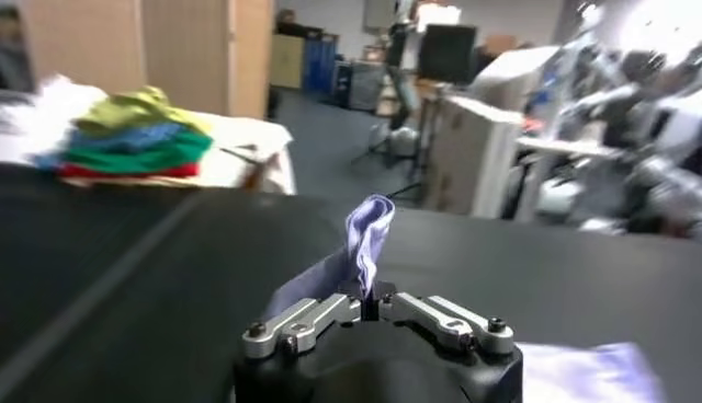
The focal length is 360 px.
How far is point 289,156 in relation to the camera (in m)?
3.43

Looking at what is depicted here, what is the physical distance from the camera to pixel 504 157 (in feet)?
4.39

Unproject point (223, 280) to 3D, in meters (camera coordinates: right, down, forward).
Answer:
(-0.152, 0.093, 0.426)

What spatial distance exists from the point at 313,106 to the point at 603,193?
4158mm

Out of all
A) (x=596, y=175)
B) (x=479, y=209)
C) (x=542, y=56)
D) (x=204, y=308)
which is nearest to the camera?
(x=204, y=308)

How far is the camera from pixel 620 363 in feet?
1.17

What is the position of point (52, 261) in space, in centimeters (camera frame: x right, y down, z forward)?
(-35.3, 6.9, 42.0)

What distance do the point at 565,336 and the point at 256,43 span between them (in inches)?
89.82

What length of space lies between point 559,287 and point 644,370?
0.449ft

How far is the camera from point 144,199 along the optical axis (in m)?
0.59

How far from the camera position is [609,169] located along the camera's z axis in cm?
428.5

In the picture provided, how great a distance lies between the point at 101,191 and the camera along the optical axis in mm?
596

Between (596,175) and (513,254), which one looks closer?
(513,254)

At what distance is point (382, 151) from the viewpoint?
3.91 m

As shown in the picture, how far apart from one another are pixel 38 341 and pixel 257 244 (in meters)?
0.24

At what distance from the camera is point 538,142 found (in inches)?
55.39

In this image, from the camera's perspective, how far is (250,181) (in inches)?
48.51

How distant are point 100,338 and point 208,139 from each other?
61.5 cm

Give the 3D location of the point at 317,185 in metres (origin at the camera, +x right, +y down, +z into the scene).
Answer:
(-0.272, -0.136, 2.873)

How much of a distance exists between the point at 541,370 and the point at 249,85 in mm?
2266

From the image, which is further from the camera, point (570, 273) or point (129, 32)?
point (129, 32)

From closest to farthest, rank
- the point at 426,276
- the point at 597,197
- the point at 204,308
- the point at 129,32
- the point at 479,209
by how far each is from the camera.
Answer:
the point at 204,308 < the point at 426,276 < the point at 479,209 < the point at 129,32 < the point at 597,197

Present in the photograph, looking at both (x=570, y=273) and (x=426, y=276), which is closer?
(x=426, y=276)
